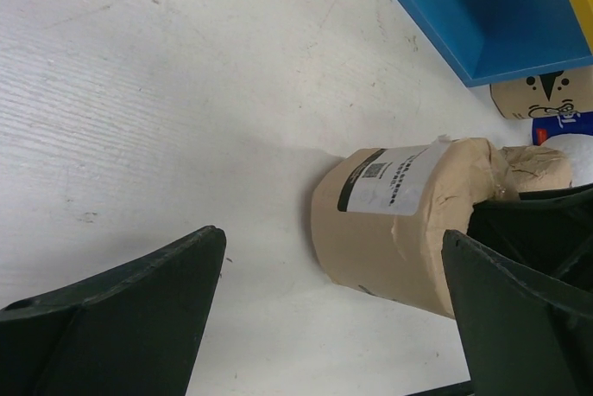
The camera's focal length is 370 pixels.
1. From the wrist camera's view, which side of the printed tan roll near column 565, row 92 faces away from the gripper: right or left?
right
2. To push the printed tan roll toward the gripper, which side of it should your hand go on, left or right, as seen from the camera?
right
